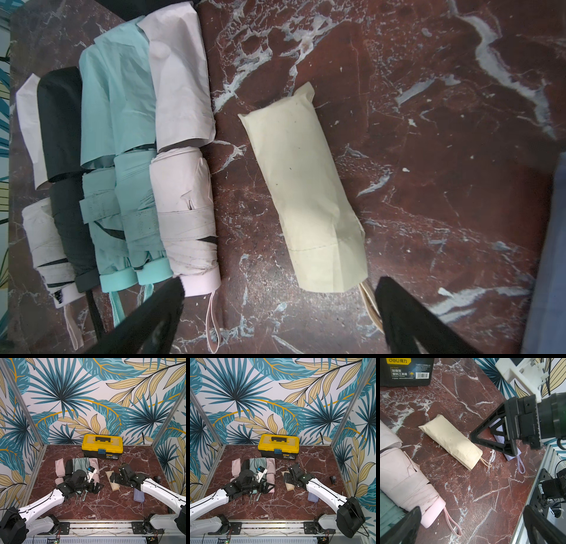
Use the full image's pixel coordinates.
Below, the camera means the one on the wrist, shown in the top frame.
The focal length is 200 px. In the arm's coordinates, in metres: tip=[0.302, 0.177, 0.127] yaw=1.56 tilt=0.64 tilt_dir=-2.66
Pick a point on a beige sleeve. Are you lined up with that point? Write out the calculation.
Beige sleeve: at (306, 199)
Spot straight below the gripper: (309, 247)
Offset right in the picture ≈ -0.001 m
Offset up in the picture ≈ 0.037 m
Picture right, in the arm's axes = (cos(yaw), sin(yaw)) = (cos(1.56), sin(1.56)) = (0.011, 1.000)
Picture up, in the arm's axes = (-sin(yaw), cos(yaw)) = (-1.000, 0.011)
Move = offset right × picture right + offset up × picture up = -0.001 × (0.011, 1.000) + 0.037 × (-1.000, 0.011) = (-0.037, -0.001) m
Goal = tip + move = (0.302, 0.177) + (-0.037, -0.001) = (0.265, 0.176) m
Length of the move = √((-0.037)² + (-0.001)²) = 0.037 m
Lined up (within 0.02 m)? 0.037 ≥ 0.02, so no
